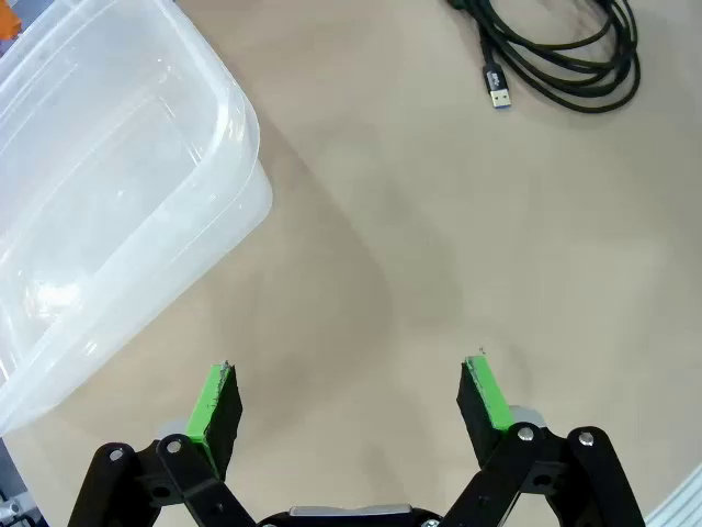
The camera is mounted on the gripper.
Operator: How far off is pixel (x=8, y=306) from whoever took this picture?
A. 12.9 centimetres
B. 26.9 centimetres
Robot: B.
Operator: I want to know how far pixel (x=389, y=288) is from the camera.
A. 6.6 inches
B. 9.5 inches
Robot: B.
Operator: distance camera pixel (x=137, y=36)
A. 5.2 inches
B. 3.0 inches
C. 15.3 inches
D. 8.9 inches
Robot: D.
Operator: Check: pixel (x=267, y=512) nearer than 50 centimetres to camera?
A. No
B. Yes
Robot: B.
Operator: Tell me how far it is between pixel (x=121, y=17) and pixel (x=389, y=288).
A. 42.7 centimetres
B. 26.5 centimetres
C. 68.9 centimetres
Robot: B.
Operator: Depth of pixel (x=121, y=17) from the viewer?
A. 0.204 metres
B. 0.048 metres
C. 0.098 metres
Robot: A.
